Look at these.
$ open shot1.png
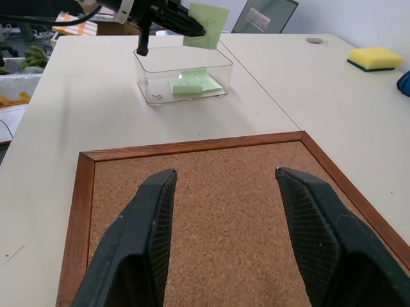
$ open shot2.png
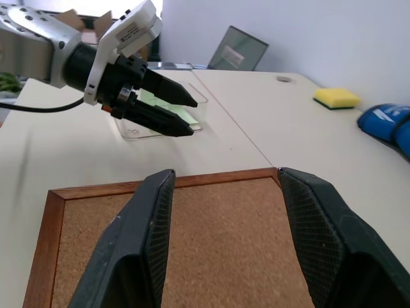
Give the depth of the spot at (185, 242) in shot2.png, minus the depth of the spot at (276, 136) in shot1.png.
-3.6 inches

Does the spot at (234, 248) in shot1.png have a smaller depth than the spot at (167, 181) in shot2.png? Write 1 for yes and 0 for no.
0

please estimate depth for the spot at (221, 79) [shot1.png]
16.4 inches

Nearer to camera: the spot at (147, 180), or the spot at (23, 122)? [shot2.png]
The spot at (147, 180)

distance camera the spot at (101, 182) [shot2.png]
11.7 inches

